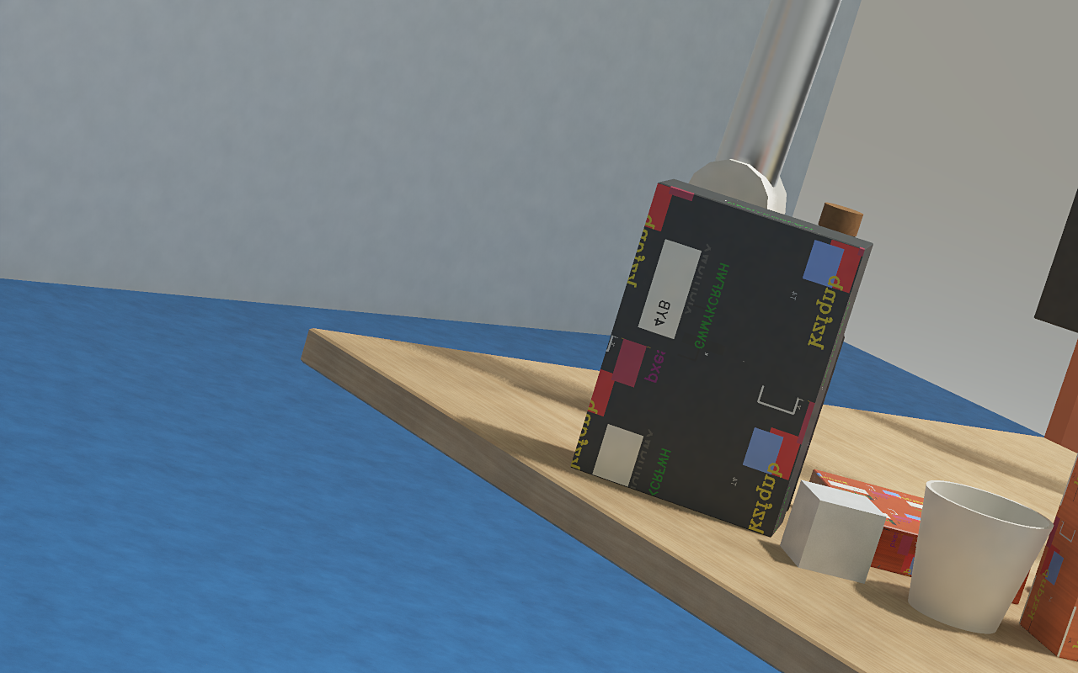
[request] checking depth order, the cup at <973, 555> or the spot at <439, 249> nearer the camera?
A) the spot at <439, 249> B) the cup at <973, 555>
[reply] B) the cup at <973, 555>
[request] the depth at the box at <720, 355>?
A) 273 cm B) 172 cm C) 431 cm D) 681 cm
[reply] B) 172 cm
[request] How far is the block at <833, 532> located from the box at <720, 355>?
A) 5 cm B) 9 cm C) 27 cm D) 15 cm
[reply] D) 15 cm
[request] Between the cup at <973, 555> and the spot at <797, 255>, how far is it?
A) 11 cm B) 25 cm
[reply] B) 25 cm
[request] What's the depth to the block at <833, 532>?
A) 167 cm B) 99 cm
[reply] A) 167 cm
